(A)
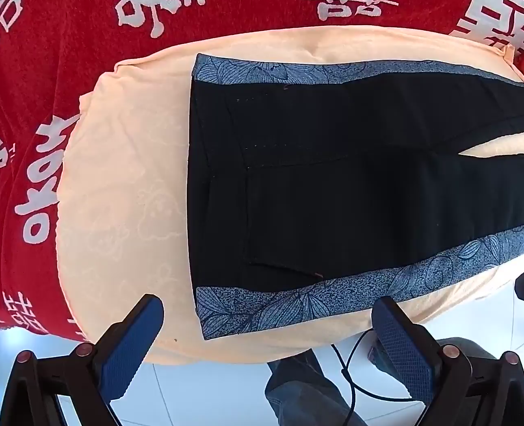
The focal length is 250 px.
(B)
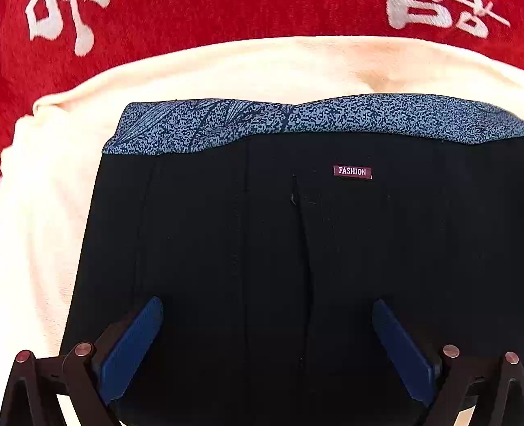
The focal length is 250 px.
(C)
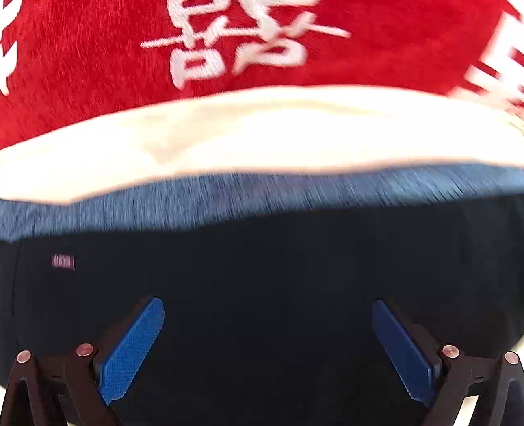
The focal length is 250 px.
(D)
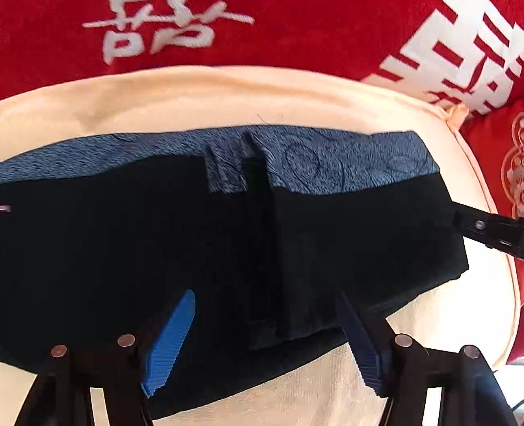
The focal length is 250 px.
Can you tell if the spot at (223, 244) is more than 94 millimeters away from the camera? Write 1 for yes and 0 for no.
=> 1
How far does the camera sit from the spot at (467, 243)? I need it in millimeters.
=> Close to 265 millimeters.
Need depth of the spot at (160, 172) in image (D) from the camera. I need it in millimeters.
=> 188 millimeters or so.
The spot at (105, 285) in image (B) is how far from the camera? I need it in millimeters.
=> Roughly 123 millimeters.
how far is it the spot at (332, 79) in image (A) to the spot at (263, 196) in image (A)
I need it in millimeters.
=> That's roughly 233 millimeters.
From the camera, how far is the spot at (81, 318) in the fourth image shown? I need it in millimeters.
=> About 138 millimeters from the camera.
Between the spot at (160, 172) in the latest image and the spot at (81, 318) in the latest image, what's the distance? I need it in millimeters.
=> About 131 millimeters.
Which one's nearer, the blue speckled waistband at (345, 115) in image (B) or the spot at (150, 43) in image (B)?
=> It looks like the blue speckled waistband at (345, 115) in image (B) is nearer.
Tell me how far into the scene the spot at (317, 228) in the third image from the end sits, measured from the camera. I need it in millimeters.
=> I'd estimate 127 millimeters.
